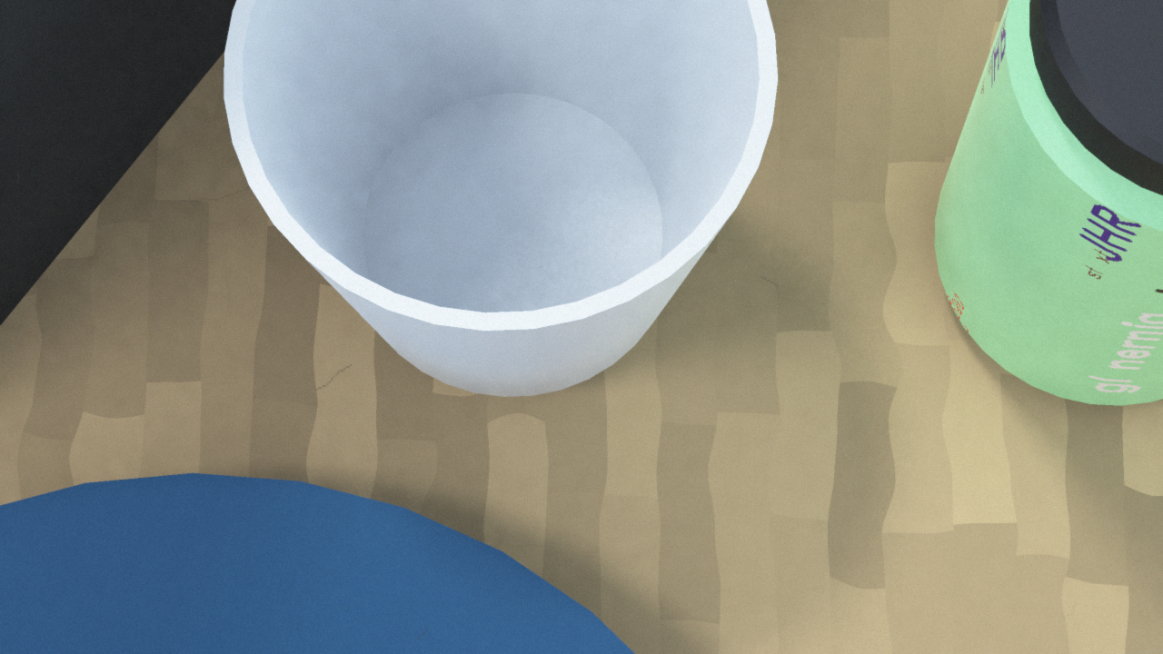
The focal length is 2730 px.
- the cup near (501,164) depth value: 52.8 cm
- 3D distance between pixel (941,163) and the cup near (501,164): 8.6 cm
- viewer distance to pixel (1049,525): 51.0 cm
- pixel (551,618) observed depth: 48.1 cm
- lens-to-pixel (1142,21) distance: 41.2 cm
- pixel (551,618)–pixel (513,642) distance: 0.8 cm
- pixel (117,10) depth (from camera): 48.2 cm
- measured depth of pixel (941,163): 53.2 cm
